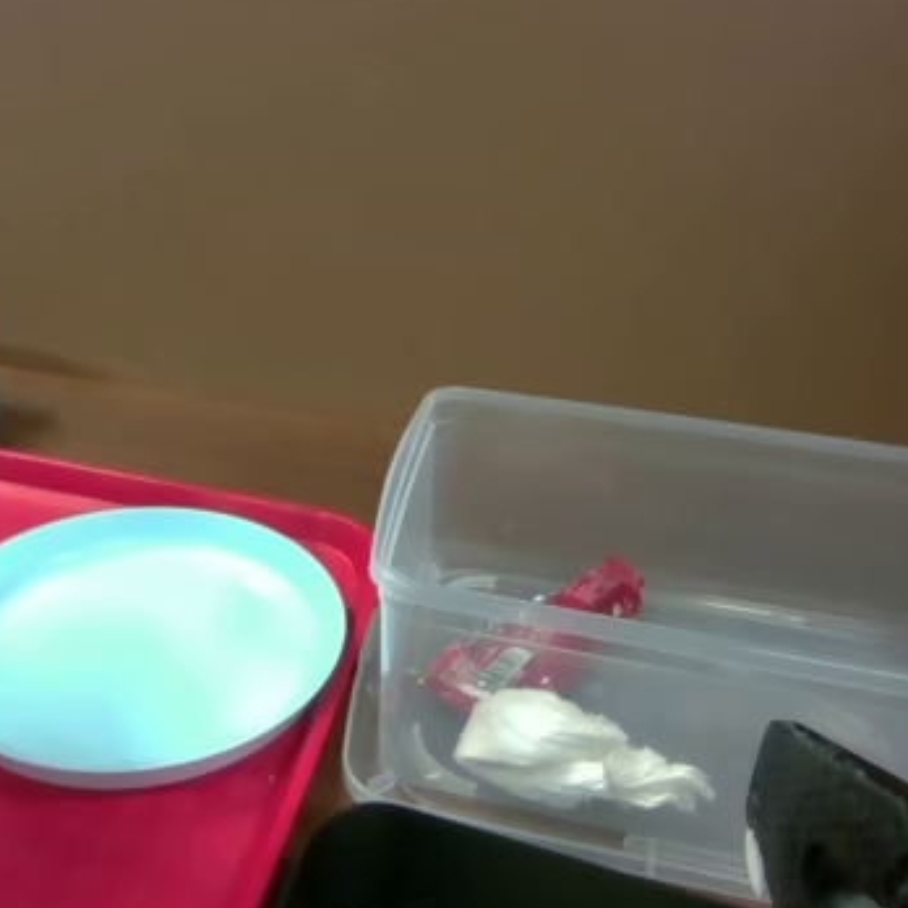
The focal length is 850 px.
How far left or right should I steer the arm to line up with the white tissue, in cm? Just the number. Positive means right. 7.0
How far is the white tissue in front of your fingers, counting only the gripper's forward direction, in cm? Just the number. 15.3
